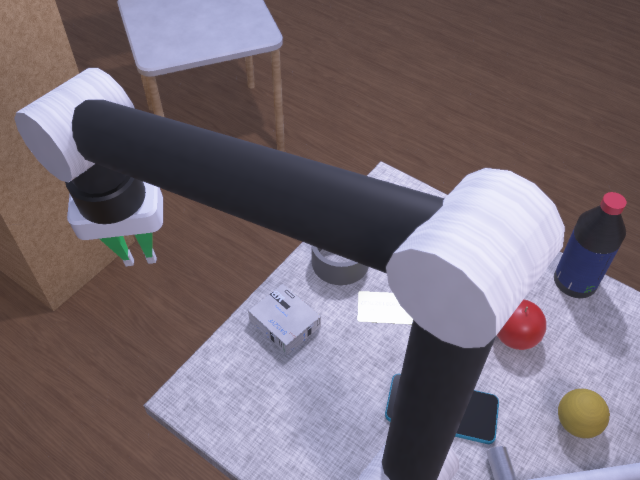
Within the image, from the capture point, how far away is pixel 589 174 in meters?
2.359

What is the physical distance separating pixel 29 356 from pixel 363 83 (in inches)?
60.25

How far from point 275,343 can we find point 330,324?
8.7cm

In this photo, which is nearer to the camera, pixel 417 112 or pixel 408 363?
pixel 408 363

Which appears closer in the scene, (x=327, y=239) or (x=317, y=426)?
(x=327, y=239)

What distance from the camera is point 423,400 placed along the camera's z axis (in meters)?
0.538

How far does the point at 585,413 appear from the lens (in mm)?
874

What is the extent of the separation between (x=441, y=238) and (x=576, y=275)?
696mm

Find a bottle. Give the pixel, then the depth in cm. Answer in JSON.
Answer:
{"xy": [591, 247], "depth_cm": 96.6}

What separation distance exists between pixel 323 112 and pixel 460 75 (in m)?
0.574

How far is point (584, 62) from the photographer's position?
9.003 feet

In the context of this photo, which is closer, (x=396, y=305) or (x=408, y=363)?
(x=408, y=363)

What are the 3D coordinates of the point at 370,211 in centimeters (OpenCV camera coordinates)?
(3.2, -1.8, 44.6)

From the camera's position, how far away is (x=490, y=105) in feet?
8.474

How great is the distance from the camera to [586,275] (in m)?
1.010

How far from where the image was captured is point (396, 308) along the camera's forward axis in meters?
1.043

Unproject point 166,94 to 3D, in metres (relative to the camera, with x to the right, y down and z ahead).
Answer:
(-0.580, -0.549, 2.625)

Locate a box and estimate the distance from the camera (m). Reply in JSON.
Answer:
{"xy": [284, 318], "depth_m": 1.000}

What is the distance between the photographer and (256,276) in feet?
6.865
